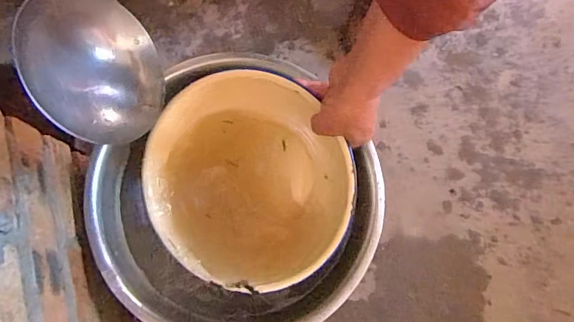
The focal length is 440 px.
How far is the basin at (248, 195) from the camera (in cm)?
50.9
